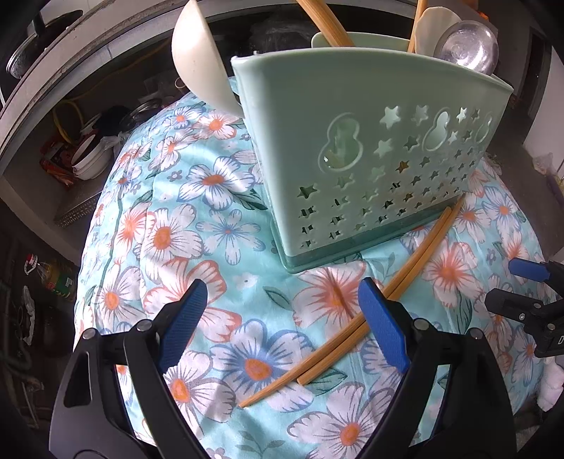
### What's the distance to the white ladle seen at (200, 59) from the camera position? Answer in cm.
5.6 cm, roughly.

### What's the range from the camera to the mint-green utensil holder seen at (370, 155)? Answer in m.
Somewhere near 0.088 m.

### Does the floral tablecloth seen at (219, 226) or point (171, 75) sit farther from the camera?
Point (171, 75) is deeper.

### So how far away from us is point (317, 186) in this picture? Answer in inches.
I'd say 3.7 in.

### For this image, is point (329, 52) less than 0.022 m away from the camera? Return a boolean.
false

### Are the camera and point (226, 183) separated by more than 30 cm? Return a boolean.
false

